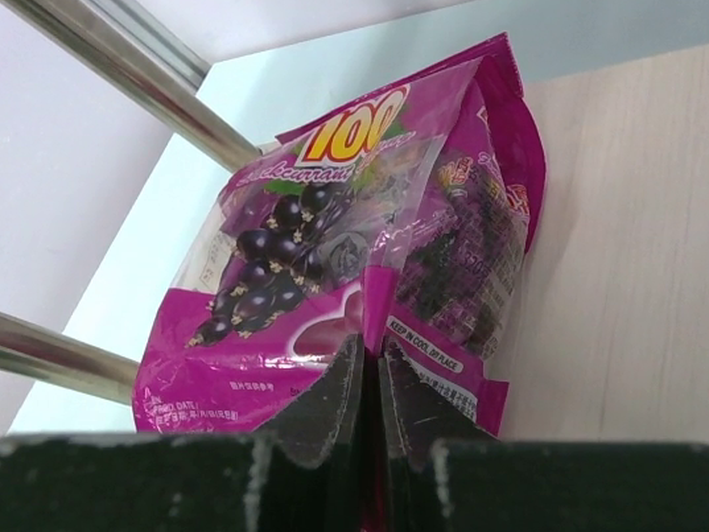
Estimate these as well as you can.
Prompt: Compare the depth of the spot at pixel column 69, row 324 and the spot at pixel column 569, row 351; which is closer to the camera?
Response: spot at pixel column 569, row 351

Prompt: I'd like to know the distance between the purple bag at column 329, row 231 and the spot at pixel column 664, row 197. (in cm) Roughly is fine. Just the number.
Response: 12

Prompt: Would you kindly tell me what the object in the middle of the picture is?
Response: It is a purple plastic bag of blackcurrant sweets.

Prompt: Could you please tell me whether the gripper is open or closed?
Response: The gripper looks closed, with its fingertips pinched together.

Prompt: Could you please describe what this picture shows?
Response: A gripper's dark fingertips meet at the edge of a purple and clear plastic bag of blackcurrant sweets, which rests on a pale surface near two shiny metal bars.

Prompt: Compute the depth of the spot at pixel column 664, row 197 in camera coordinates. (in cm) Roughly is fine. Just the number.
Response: 18

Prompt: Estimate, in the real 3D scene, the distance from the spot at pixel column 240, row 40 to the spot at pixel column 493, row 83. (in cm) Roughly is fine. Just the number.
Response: 50

